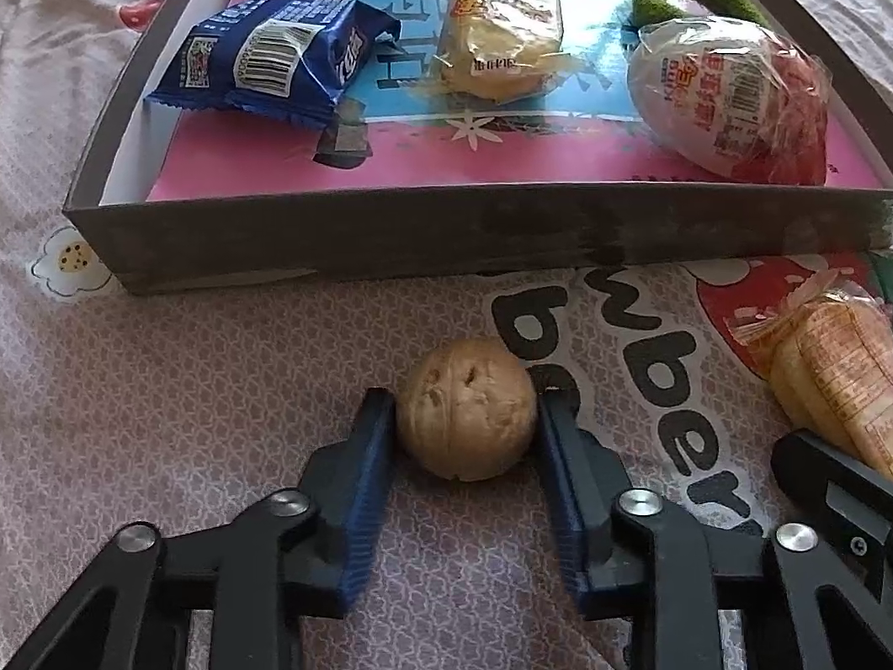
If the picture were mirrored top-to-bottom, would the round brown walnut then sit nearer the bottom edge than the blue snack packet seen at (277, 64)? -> No.
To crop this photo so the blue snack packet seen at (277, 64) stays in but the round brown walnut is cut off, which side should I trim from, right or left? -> Right.
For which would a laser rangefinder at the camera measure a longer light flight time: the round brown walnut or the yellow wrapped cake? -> The yellow wrapped cake.
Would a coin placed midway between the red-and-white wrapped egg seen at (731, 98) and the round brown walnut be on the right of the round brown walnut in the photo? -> Yes.
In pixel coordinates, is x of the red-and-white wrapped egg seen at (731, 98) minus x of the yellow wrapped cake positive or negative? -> Positive.
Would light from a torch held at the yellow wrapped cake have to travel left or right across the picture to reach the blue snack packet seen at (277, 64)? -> Left.
